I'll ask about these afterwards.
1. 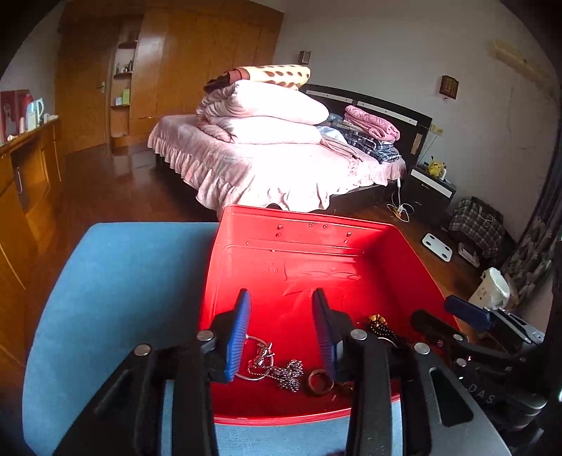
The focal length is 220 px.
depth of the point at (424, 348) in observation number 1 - 59 millimetres
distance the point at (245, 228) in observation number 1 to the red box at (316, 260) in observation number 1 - 111 millimetres
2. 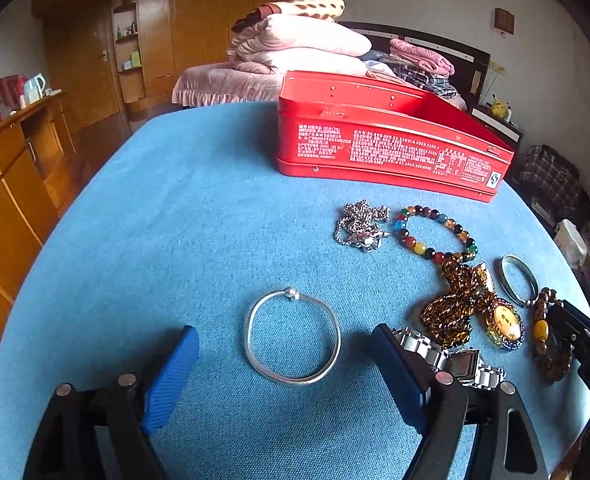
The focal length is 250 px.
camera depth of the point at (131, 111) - 2401 millimetres
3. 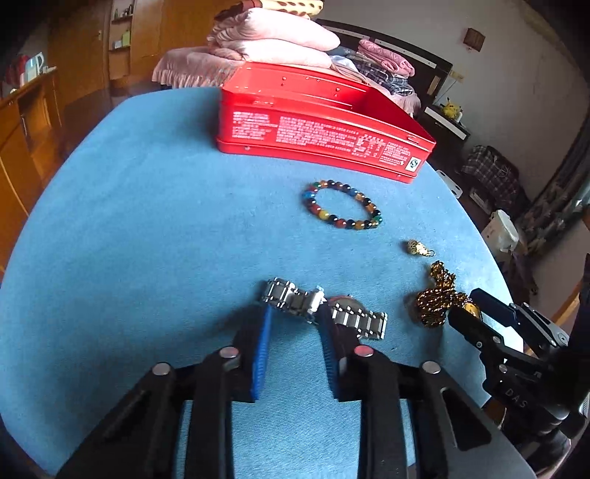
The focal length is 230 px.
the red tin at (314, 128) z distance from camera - 197 millimetres
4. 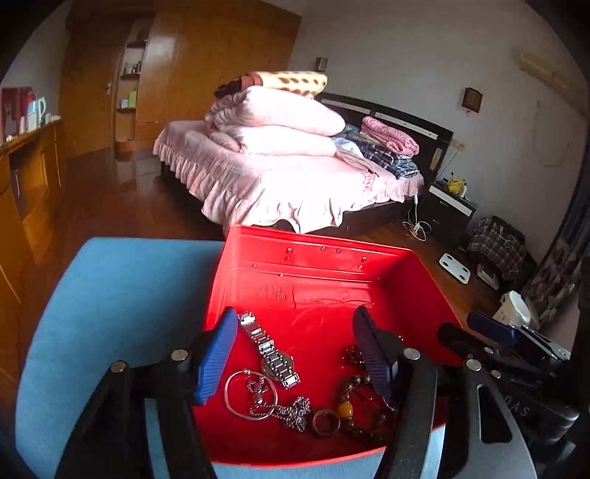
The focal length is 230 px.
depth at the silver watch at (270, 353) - 195 millimetres
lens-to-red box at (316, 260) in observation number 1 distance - 308 millimetres
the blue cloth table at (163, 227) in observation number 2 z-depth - 164 millimetres
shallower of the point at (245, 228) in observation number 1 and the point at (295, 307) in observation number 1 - The point at (295, 307) in observation number 1
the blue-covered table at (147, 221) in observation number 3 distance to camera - 145 millimetres
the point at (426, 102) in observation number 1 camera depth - 1573 millimetres
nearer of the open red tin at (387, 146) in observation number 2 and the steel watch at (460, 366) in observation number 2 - The steel watch
